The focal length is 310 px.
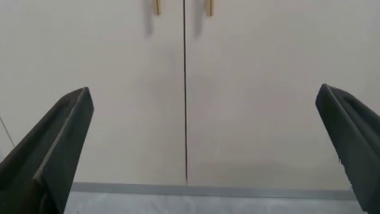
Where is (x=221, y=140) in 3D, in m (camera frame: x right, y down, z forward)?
(0.065, 0.073, 0.658)

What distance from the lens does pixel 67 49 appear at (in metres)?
0.531

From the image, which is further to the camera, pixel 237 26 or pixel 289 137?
pixel 289 137

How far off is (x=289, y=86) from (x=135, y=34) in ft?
0.968

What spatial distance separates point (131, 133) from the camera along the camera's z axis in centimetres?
64.9

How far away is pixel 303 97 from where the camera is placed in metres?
0.583

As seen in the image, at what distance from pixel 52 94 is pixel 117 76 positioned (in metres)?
0.140

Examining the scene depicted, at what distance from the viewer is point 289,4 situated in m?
0.476

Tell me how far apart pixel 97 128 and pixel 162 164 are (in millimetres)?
173

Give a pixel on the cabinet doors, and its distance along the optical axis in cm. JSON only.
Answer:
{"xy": [278, 78], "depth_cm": 55.8}

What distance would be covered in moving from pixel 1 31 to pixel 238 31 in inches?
15.92

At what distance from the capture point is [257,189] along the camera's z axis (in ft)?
2.645

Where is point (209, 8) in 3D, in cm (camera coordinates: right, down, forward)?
(2.9, -14.8, 46.0)

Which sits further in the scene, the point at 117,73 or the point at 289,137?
the point at 289,137

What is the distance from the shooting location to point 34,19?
498 millimetres

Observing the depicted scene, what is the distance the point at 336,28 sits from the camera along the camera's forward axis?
497 mm

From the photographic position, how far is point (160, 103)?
59.9cm

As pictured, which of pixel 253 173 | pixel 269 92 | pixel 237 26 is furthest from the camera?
pixel 253 173
